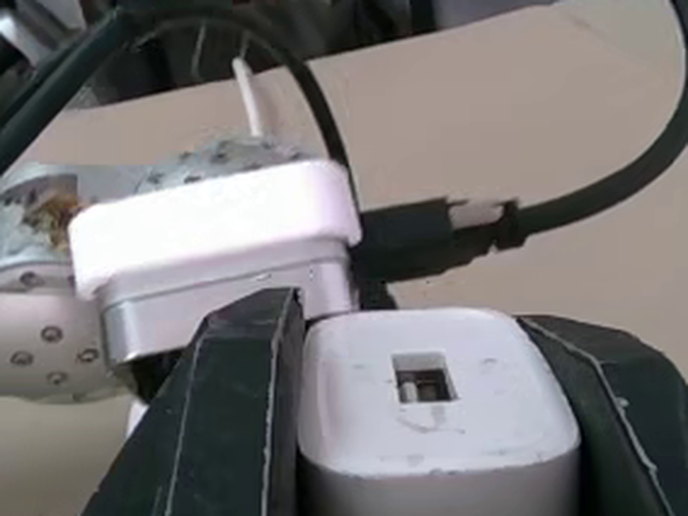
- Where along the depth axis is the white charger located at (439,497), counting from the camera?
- about 71 mm
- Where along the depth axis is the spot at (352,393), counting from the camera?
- about 81 mm
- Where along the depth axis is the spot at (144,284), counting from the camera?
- about 142 mm
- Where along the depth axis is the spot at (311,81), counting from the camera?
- about 233 mm
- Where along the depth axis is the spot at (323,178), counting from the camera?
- about 147 mm
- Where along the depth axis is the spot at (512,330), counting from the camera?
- about 91 mm
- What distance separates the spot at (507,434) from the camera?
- about 75 mm
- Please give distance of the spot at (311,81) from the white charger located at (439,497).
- about 174 mm
